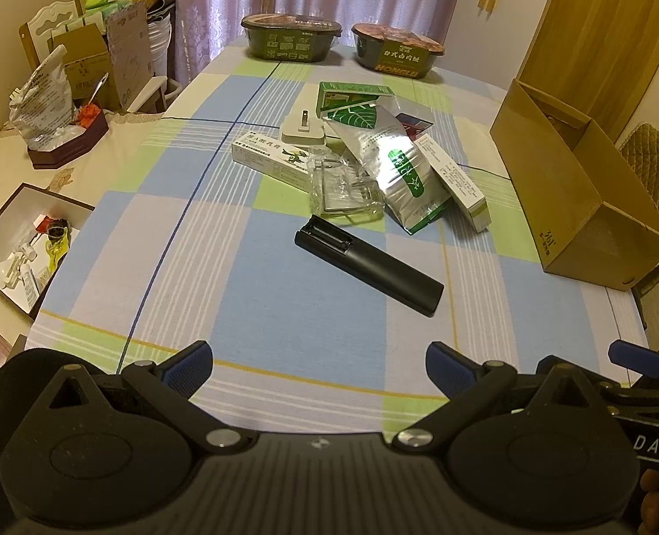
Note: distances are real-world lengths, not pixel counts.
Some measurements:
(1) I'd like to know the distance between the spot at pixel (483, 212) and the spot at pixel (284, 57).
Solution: approx 20.4 inches
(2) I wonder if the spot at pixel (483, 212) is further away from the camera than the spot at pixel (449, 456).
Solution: Yes.
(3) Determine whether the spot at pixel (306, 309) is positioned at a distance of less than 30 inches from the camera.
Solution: Yes.
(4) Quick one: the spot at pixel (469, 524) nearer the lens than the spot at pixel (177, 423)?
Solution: Yes.
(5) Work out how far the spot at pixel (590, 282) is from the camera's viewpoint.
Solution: 14.1 inches from the camera.
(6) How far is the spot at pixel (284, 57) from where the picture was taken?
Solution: Somewhere near 22.6 inches.
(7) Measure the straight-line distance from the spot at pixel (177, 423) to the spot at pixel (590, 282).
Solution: Straight line: 19.9 inches.
